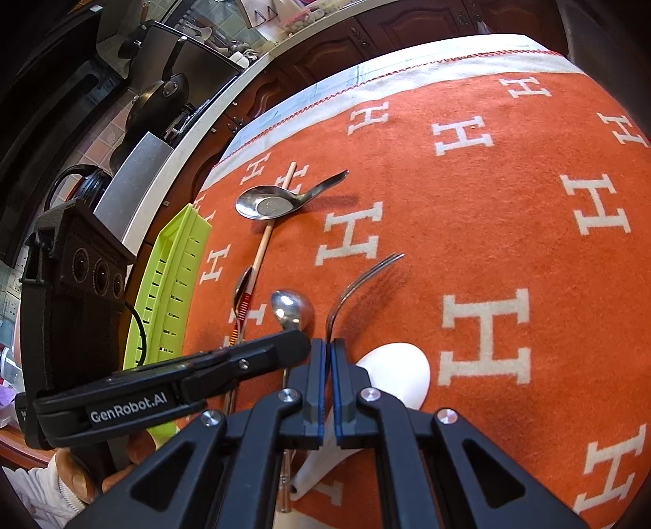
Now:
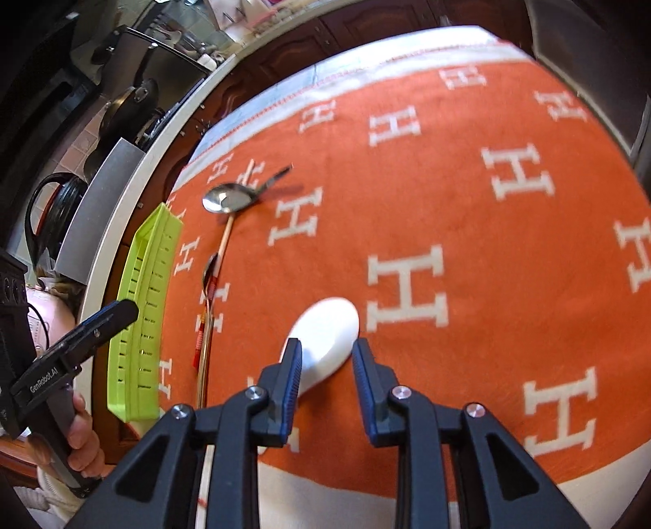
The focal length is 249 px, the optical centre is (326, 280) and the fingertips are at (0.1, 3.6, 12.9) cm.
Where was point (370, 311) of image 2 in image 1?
[443, 362]
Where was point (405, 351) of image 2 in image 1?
[480, 412]
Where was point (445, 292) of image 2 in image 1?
[529, 345]
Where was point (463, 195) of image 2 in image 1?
[547, 225]
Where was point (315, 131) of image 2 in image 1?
[368, 133]
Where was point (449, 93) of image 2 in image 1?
[516, 103]
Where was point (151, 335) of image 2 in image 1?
[171, 350]
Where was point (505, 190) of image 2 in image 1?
[587, 224]
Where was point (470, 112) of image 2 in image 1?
[541, 128]
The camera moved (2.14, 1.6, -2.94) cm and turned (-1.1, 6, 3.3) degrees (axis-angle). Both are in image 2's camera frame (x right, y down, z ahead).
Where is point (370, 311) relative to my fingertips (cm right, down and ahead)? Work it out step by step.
In image 1: (443, 362)
Lens distortion: too large to triangulate
Estimated depth ≈ 13.9 cm
Right of the camera = (x - centre x) · depth / focal length = (370 - 326) · 13.9 / 249 = 2.5 cm
Down from the camera = (y - centre y) · depth / focal length = (311 - 280) · 13.9 / 249 = 1.7 cm
From the fingertips = (right, down, depth) - fingertips = (2.5, 1.7, 13.9) - (0.1, 3.6, 12.9) = (2.4, -1.9, 1.0) cm
Between the fingers? maybe
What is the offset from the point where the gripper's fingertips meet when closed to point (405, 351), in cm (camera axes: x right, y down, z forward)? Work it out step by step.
In image 1: (480, 412)
Lens distortion: too large to triangulate
Estimated depth ≈ 12.1 cm
Right of the camera ≈ 4.1 cm
Down from the camera ≈ 3.7 cm
From the fingertips = (right, down, depth) - fingertips = (4.1, 3.7, 12.1) - (0.1, 3.6, 12.9) = (4.0, 0.1, -0.8) cm
Between the fingers? maybe
